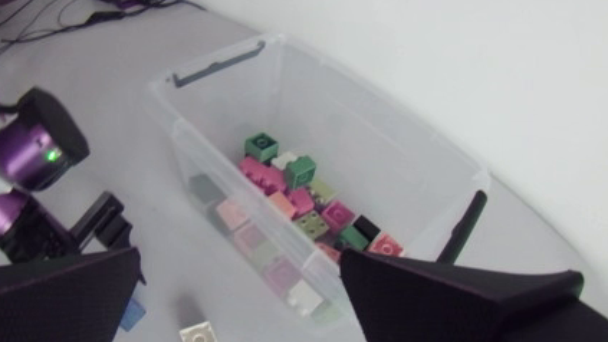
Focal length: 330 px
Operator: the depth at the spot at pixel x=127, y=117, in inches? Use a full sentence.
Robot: The spot at pixel x=127, y=117 lies at roughly 18.5 inches from the camera.
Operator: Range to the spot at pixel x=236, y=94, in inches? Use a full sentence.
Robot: The depth of the spot at pixel x=236, y=94 is 14.3 inches.
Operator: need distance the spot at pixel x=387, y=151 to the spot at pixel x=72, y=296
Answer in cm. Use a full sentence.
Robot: In the real scene, the spot at pixel x=387, y=151 and the spot at pixel x=72, y=296 are separated by 31.2 centimeters, point to point.
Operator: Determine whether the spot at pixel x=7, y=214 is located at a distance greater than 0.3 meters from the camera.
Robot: no
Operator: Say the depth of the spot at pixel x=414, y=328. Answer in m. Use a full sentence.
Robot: From where the picture was taken, the spot at pixel x=414, y=328 is about 0.073 meters away.
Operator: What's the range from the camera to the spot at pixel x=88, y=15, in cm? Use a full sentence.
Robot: The range from the camera to the spot at pixel x=88, y=15 is 70.6 centimeters.
